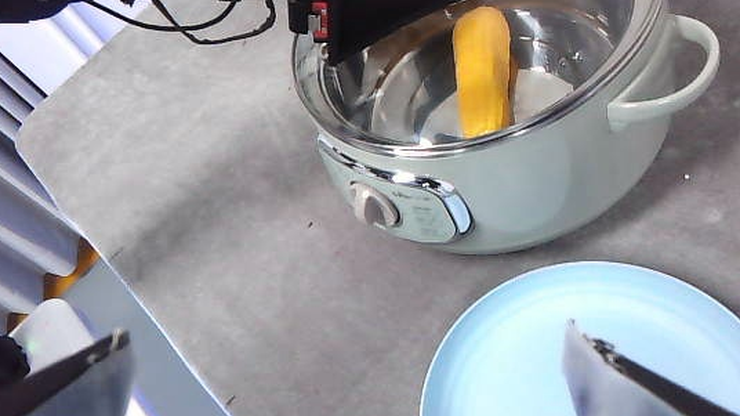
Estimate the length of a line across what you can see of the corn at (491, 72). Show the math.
Real size ≈ 3.9 cm
Endpoints: (456, 72), (510, 72)
Size in the image = 510 - 456 = 54 px
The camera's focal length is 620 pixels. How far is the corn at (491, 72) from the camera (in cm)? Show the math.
Depth = focal length * real size / size in the image = 620 * 3.9 / 54 = 44.8 cm
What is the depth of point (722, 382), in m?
0.354
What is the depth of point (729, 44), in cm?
47.0
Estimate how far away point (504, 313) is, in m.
0.413
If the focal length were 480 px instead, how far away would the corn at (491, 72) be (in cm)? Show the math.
Depth = focal length * real size / size in the image = 480 * 3.9 / 54 = 34.7 cm
